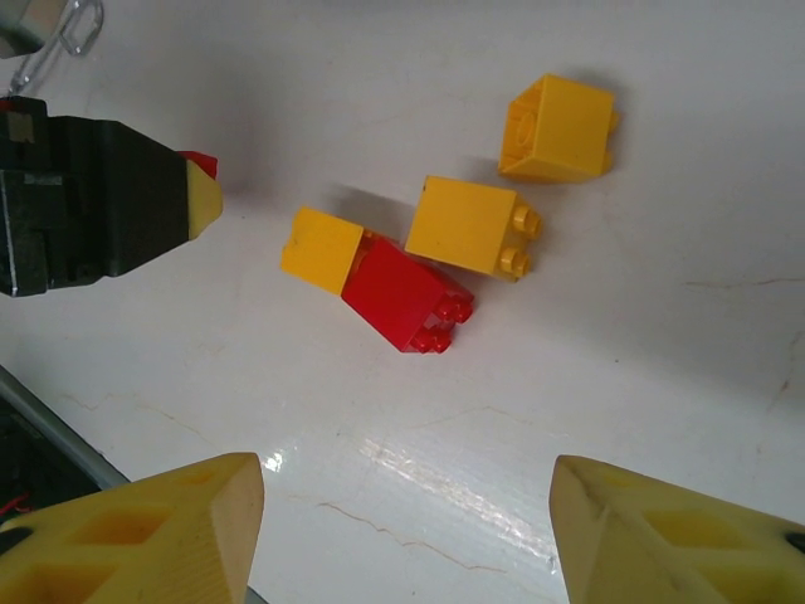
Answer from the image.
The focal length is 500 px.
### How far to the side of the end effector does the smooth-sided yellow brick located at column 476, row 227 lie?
right by 2.6 centimetres

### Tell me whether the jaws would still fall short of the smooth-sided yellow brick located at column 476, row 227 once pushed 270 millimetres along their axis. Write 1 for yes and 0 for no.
0

